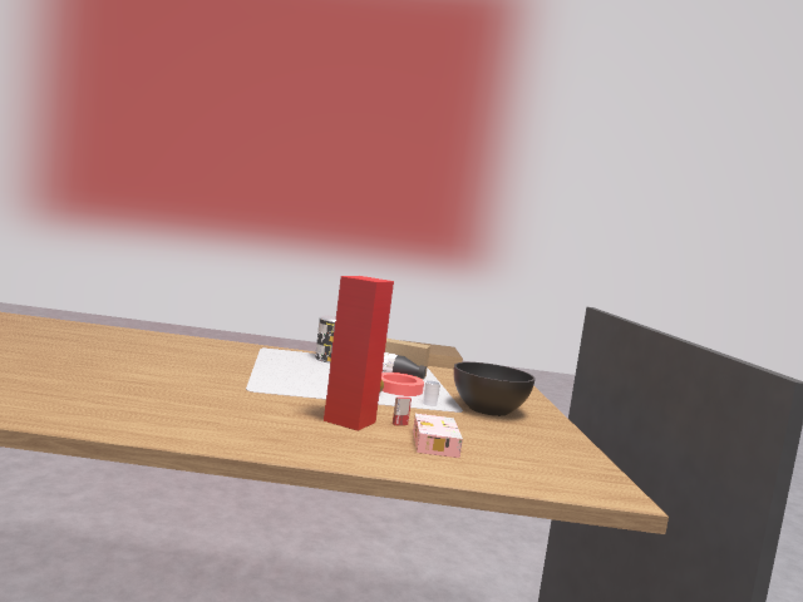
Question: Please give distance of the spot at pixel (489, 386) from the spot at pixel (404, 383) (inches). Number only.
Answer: 10

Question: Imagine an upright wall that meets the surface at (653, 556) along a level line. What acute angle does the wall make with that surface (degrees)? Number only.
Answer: 0

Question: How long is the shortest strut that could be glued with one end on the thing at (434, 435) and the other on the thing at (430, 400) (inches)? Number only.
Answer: 7

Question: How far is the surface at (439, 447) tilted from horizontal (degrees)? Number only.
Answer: 90

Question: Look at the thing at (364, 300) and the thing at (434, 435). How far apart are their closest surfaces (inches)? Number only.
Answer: 3

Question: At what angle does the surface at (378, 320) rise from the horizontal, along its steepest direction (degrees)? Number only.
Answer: 89

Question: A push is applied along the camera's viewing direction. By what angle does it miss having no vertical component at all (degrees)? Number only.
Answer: 6

